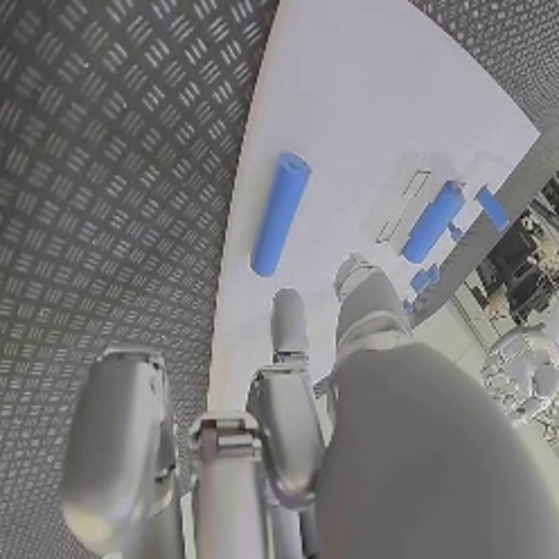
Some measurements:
- Give me the range from the camera to the cylinder at pixel <282, 213>. Give it in cm.
- 15.6 centimetres
- I need the actual distance from the cylinder at pixel <282, 213> to pixel <125, 147>, not the on-screen one. Give it in cm.
- 7.7 centimetres
- distance pixel <343, 249> and pixel <350, 59>
Give it in cm.
- 12.4 centimetres
- Estimate the camera's range to pixel <136, 158>. Give it in cm.
- 11.2 centimetres
- depth from camera for pixel <521, 260>
Give it in cm.
- 129.8 centimetres
- Work out whether pixel <213, 260> or pixel <125, 147> is the more distant one.
- pixel <213, 260>
